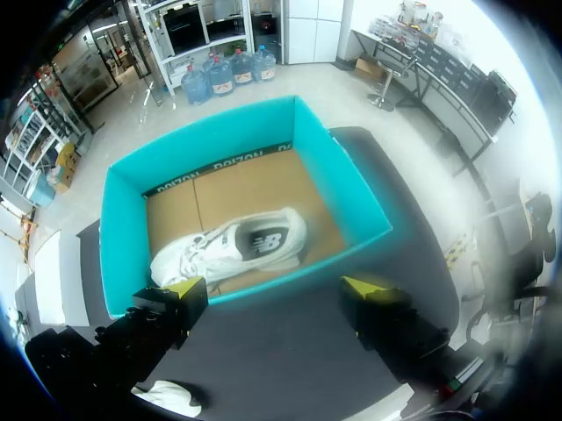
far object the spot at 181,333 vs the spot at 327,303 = The spot at 327,303
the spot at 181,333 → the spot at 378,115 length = 227.7 cm
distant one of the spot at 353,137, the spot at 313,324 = The spot at 353,137
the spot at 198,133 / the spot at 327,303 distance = 39.2 cm
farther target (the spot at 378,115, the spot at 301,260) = The spot at 378,115
